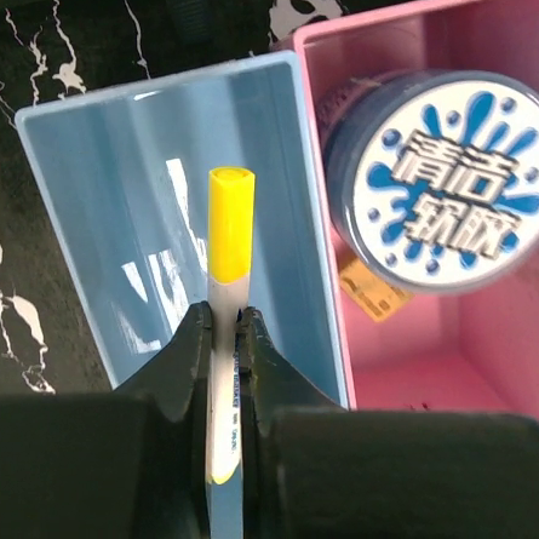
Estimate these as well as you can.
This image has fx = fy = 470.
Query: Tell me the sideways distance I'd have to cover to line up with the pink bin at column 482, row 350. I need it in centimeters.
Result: Probably 11.1 cm to the right.
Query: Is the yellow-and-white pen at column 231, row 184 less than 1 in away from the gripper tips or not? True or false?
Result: False.
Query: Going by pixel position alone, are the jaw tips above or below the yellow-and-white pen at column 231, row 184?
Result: In the picture, the jaw tips are below the yellow-and-white pen at column 231, row 184.
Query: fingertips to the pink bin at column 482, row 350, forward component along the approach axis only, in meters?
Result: Approx. 0.020 m.
